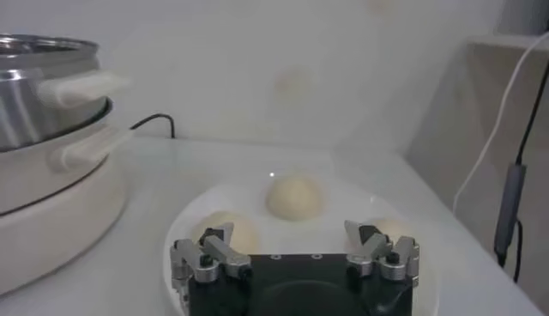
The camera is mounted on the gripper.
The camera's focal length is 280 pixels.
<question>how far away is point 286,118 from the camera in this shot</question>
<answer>Maybe 0.608 m.</answer>
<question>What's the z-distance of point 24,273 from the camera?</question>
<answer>The camera is 0.285 m from point 24,273.</answer>
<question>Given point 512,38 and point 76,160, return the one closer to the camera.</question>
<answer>Closer: point 76,160</answer>
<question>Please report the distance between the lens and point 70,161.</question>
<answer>Estimated at 0.284 m.</answer>
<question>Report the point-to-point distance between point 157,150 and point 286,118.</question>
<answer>Roughly 0.301 m in a straight line.</answer>
